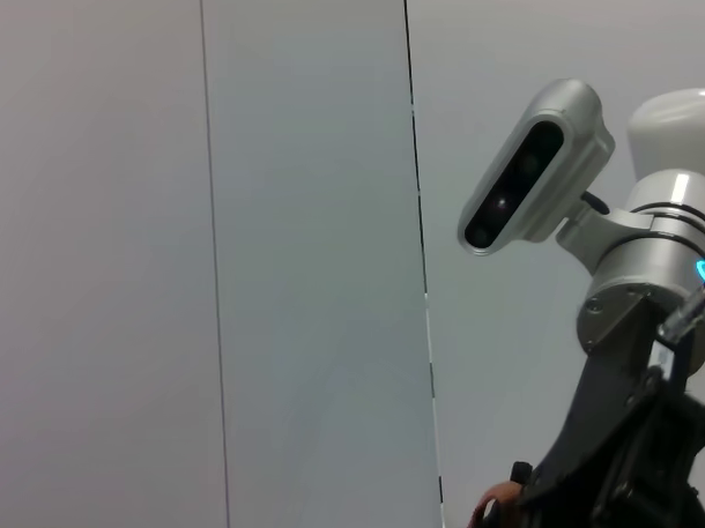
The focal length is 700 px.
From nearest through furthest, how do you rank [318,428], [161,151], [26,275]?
1. [26,275]
2. [161,151]
3. [318,428]

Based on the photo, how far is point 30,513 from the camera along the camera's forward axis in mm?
436

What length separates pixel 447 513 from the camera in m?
0.891

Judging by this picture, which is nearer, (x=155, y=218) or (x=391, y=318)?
(x=155, y=218)

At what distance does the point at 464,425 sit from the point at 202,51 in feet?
1.804

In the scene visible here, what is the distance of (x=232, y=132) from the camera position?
2.030 feet

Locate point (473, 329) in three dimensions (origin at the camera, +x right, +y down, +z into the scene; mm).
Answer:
(151, 83, 886)

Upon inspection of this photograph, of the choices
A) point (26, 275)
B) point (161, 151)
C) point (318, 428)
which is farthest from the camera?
point (318, 428)

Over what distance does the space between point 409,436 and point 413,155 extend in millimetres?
351

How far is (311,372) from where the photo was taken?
682 mm

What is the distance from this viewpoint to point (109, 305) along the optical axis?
49.7 centimetres

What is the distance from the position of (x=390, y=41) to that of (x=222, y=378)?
503 mm

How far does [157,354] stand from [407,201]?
44.2cm

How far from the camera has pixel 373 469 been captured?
0.761m

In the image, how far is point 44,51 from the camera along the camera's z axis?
474 mm

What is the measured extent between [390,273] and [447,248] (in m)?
0.107

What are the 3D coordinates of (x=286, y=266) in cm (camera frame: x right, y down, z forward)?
(-6.3, 0.2, 66.4)

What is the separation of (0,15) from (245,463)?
38.3 centimetres

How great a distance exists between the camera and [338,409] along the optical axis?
28.10 inches

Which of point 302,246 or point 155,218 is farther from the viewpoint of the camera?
point 302,246

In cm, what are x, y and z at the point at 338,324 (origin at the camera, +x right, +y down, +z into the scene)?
(-1.5, 6.2, 72.8)

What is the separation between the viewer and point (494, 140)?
0.871 meters

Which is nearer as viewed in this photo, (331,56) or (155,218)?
(155,218)
